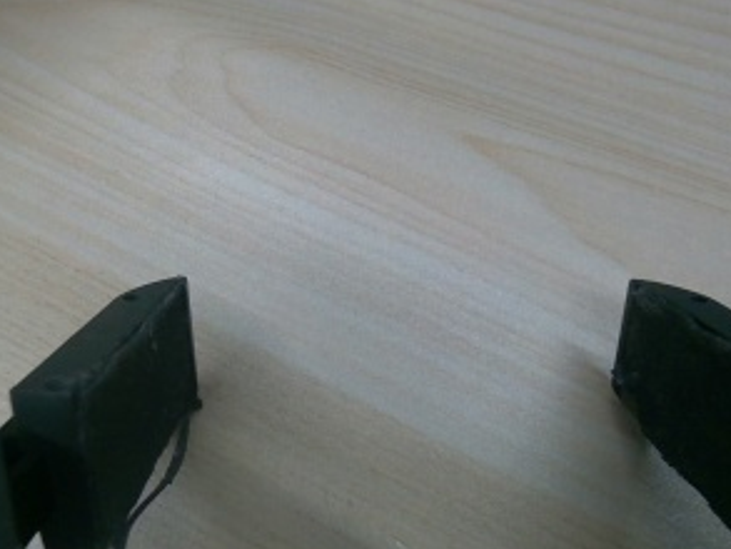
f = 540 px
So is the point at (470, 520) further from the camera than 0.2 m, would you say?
No.
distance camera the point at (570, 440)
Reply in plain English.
Close to 0.097 m.
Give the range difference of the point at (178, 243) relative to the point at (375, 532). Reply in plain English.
by 0.027 m
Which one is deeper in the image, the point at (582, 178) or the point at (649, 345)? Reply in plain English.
The point at (582, 178) is more distant.
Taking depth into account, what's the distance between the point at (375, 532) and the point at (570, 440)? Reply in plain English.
Around 0.038 m, point to point.
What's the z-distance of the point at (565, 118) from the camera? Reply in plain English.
Somewhere near 0.135 m.
